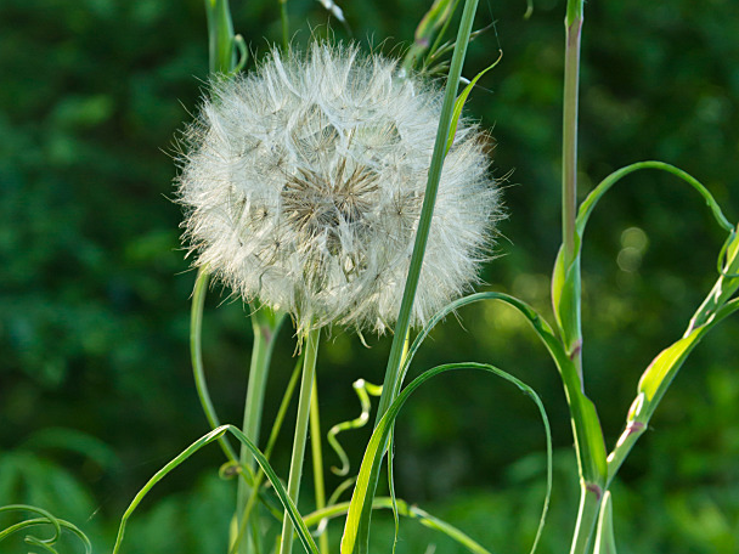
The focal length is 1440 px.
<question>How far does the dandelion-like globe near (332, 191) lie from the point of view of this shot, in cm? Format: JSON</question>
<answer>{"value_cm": 37}</answer>
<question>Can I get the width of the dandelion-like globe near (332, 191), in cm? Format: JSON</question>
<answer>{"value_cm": 8}</answer>
